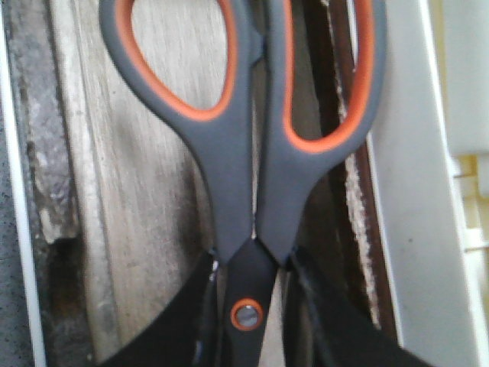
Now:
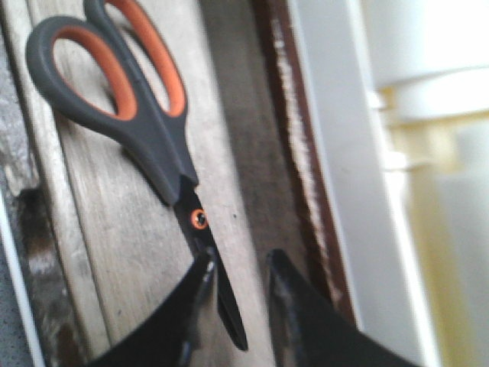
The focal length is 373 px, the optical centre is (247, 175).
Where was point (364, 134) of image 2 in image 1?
[438, 203]
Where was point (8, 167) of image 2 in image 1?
[45, 210]
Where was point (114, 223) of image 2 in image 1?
[139, 260]
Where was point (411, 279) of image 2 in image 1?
out of view
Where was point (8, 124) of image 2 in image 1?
[51, 160]
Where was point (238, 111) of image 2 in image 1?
hidden
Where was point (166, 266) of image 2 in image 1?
hidden
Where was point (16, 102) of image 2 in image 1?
[62, 137]
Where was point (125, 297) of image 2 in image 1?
hidden
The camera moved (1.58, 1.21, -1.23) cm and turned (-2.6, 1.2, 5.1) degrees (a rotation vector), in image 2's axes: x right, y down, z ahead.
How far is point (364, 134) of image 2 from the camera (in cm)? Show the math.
Same point in image 1: (438, 203)
Lens distortion: small
With the camera's turn undone = (438, 203) rotated by (2.6, -1.2, -5.1) degrees = (429, 169)
Disparity in x = 429 - 364 = 65 px
Pixels from centre = 429 - 247 = 182 px
Depth = (focal length * move right - pixels from centre * move ahead) / disparity = (373 * 1.58 - 182 * (-1.23)) / 65 = (589.34 - (-223.86)) / 65 = 813.2 / 65 = 12.5 cm
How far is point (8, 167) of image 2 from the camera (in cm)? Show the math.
Same point in image 1: (45, 210)
Lens distortion: small
With the camera's turn undone = (45, 210) rotated by (2.6, -1.2, -5.1) degrees = (39, 212)
Disparity in y = 212 - 167 = 45 px
Pixels from centre = 212 - 175 = 37 px
Depth = (focal length * move down - pixels from centre * move ahead) / disparity = (373 * 1.21 - 37 * (-1.23)) / 45 = (451.33 - (-45.51)) / 45 = 496.84 / 45 = 11.0 cm
